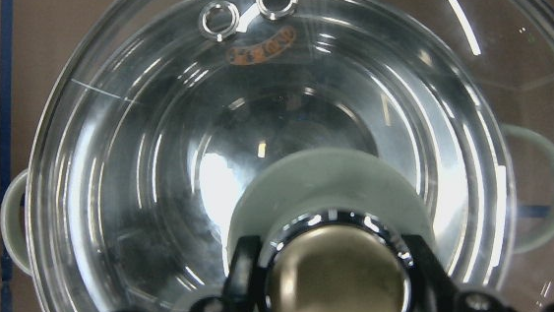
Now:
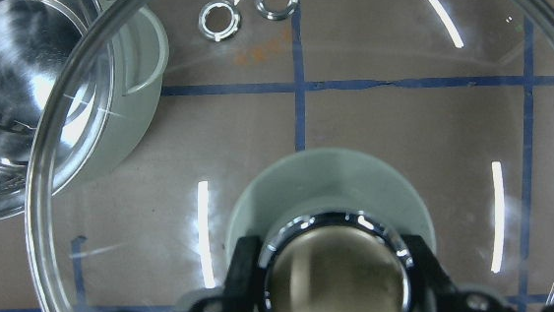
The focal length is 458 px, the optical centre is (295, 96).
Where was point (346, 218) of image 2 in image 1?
moved
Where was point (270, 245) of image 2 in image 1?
moved
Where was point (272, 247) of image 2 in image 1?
moved
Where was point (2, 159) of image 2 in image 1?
hidden
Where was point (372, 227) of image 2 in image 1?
moved
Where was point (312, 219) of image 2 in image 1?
moved
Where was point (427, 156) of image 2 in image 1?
out of view
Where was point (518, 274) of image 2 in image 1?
out of view
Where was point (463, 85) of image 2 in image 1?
out of view
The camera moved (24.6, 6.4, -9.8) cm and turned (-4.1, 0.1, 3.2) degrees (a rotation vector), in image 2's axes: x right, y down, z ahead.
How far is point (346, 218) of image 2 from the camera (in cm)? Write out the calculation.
In image 1: it moved, so can't triangulate
Estimated depth ≈ 13.2 cm
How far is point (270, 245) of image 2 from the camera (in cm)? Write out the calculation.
In image 1: it moved, so can't triangulate
Estimated depth ≈ 13.2 cm
